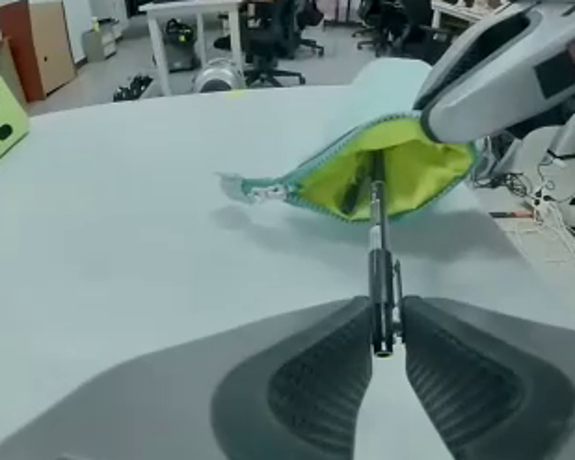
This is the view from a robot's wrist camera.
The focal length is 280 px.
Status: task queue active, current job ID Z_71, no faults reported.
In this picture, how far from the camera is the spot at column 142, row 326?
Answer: Around 171 millimetres
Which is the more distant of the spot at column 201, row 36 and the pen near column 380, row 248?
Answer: The spot at column 201, row 36
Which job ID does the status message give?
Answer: Z_71
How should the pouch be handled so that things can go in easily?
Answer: Hold its edge so the mouth stays open
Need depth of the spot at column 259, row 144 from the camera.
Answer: Around 287 millimetres
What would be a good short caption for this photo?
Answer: Robot gripper putting a pen into a pouch
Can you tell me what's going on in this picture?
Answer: A gripper holds a pen at the opening of a green zippered pouch over a white table, while another gripper holds the pouch open in an office-like room.
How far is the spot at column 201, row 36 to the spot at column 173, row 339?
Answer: Around 2982 millimetres
